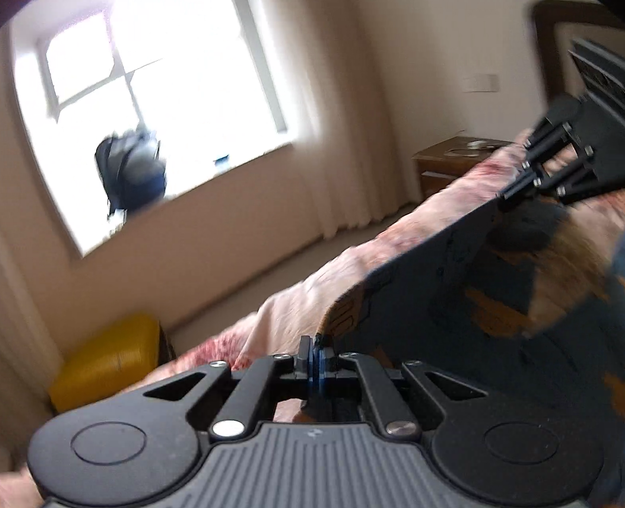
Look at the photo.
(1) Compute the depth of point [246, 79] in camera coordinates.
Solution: 184cm
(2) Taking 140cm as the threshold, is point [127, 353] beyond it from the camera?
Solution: No
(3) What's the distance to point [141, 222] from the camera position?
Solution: 125cm
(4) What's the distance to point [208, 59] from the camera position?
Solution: 168cm
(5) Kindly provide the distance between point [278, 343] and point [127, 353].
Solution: 110cm
